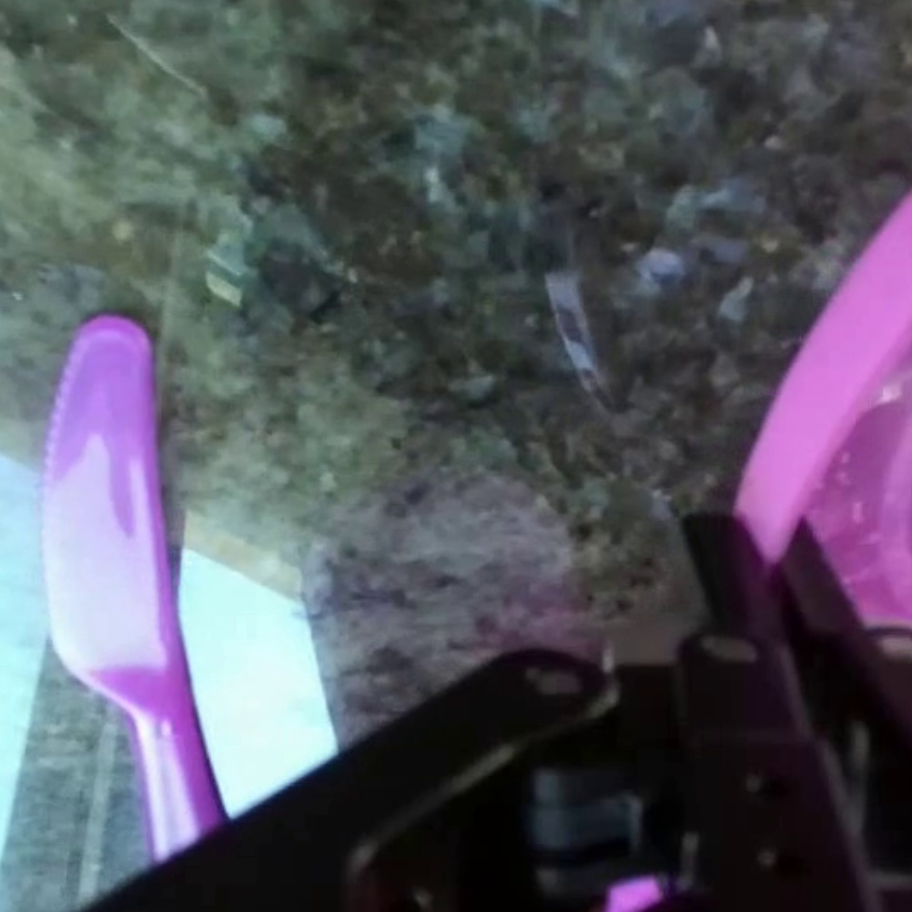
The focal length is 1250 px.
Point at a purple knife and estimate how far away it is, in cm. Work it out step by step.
Position in the image: (111, 514)
Edges: (49, 598), (175, 579)
Apparent span = √((175 − 49)² + (598 − 579)²) = 127 px
True span ≈ 2.3 cm
Depth = focal length × true span ÷ apparent span = 1250 × 2.3 ÷ 127 = 22.6 cm
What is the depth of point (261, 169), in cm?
18.9
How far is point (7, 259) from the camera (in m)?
0.190
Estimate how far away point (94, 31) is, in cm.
17.4
